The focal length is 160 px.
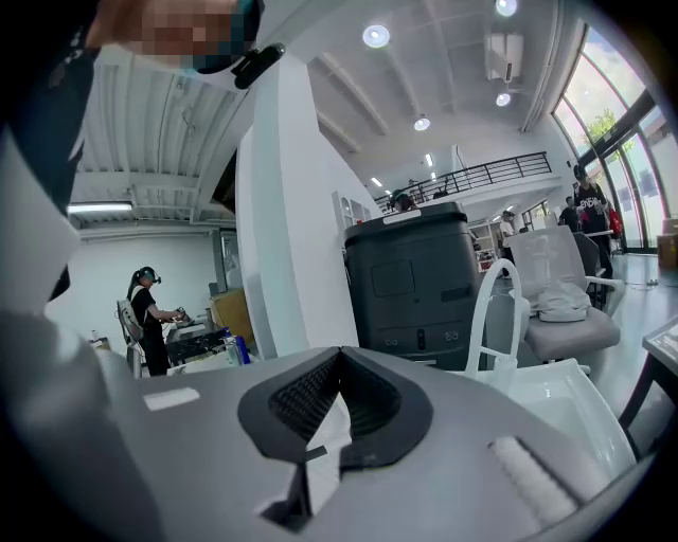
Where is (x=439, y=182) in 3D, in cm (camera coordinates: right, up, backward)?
(356.5, 312.8, -486.3)

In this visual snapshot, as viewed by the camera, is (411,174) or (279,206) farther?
(411,174)

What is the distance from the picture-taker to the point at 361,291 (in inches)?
24.93

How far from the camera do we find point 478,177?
3646 mm

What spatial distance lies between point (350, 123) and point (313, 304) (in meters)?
6.059

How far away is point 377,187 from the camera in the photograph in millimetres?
6378

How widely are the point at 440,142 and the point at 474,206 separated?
8.233ft

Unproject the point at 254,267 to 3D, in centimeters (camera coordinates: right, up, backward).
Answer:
(-71.5, 1.0, -123.0)

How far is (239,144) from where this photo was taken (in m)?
1.212

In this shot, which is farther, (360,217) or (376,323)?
(360,217)

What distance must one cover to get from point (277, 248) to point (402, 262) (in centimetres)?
42.6

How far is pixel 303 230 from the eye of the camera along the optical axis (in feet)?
1.521

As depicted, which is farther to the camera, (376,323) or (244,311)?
(244,311)

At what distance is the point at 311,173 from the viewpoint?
0.533 m

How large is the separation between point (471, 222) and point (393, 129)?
4448 millimetres

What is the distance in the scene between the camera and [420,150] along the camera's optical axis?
15.104 feet

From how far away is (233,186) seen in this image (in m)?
2.007

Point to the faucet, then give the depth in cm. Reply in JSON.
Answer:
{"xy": [479, 318], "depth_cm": 16.0}
